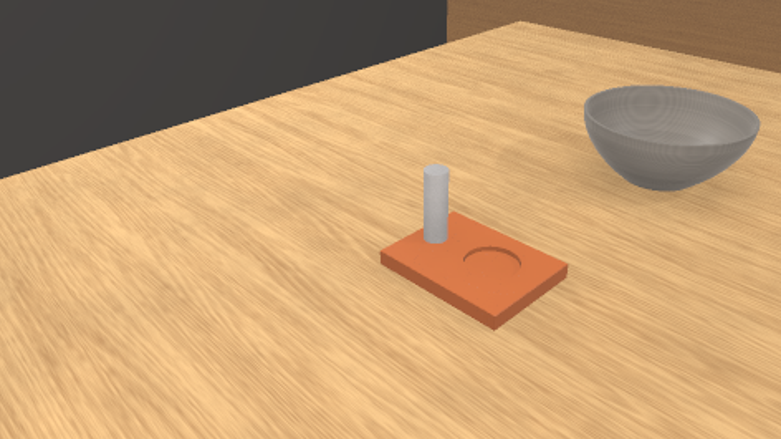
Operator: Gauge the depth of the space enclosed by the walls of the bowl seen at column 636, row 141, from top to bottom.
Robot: 48 mm
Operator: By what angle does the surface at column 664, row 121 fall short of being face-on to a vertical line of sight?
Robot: 56 deg
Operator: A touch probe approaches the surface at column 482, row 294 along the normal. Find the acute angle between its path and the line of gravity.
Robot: 0 deg
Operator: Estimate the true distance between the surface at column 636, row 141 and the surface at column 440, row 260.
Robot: 165 mm
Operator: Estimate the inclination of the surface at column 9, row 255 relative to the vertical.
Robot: 90 deg
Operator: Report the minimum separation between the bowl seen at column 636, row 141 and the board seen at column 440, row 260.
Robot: 110 mm
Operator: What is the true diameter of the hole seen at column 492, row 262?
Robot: 35 mm
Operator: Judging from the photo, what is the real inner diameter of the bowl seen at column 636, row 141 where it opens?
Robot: 116 mm
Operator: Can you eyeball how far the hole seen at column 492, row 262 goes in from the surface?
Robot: 3 mm
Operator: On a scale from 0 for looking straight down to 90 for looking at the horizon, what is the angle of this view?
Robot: 59 deg
